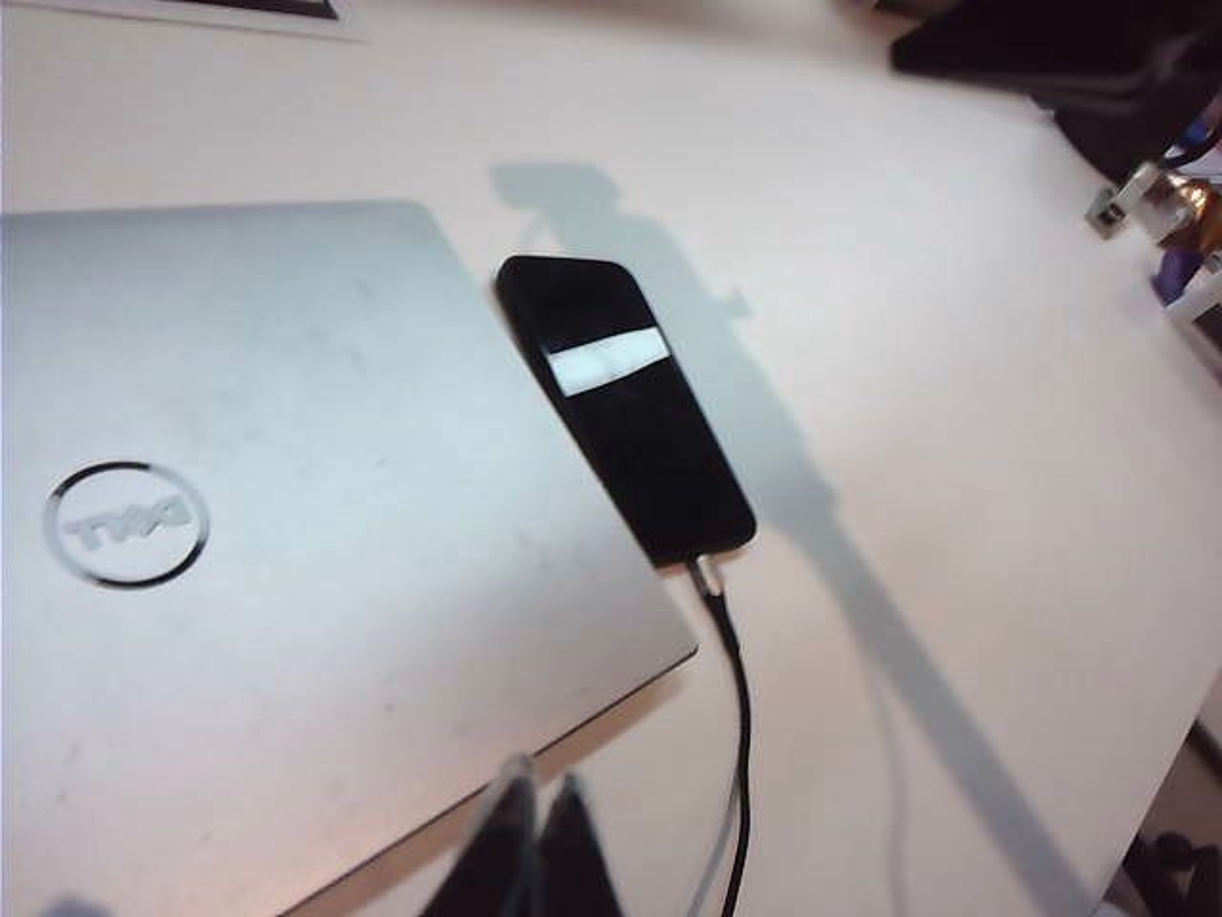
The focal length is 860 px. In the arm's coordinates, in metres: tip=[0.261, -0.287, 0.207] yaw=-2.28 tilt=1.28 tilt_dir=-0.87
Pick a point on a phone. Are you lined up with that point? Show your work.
Phone: pixel (625, 402)
Spot straight below the gripper: below the image
Offset right in the image ≈ 0.091 m
Offset up in the image ≈ 0.250 m
Image right, in the arm's axes = (cos(yaw), sin(yaw)) = (cos(-2.28), sin(-2.28)) = (-0.651, -0.759)
Image up, in the arm's axes = (-sin(yaw), cos(yaw)) = (0.759, -0.651)
Move = offset right × image right + offset up × image up = 0.091 × (-0.651, -0.759) + 0.250 × (0.759, -0.651) = (0.131, -0.232) m
Target = tip + move = (0.261, -0.287) + (0.131, -0.232) = (0.392, -0.519) m
Length of the move = √(0.131² + (-0.232)²) = 0.266 m
Lined up (within 0.02 m)? 0.266 ≥ 0.02, so no
